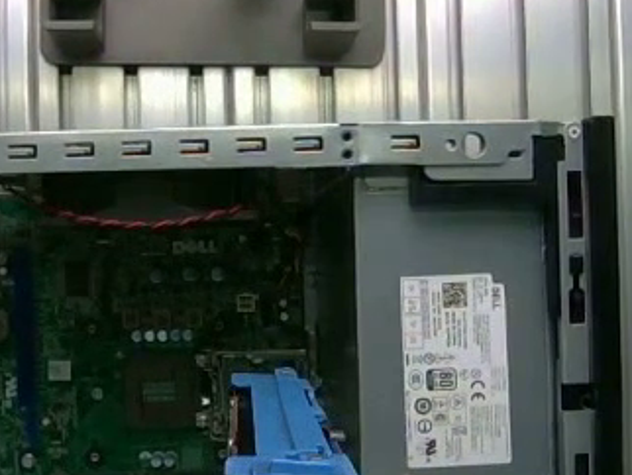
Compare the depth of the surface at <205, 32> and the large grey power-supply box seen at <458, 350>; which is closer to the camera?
Should be the large grey power-supply box seen at <458, 350>.
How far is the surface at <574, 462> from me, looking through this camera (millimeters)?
It's 315 millimeters away.
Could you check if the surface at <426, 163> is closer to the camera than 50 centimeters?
Yes.
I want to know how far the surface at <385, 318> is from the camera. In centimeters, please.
31.8 centimeters from the camera.
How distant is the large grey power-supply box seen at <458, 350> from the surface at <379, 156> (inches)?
Estimated: 3.4 inches.
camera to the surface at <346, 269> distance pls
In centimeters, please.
I'd say 34.0 centimeters.
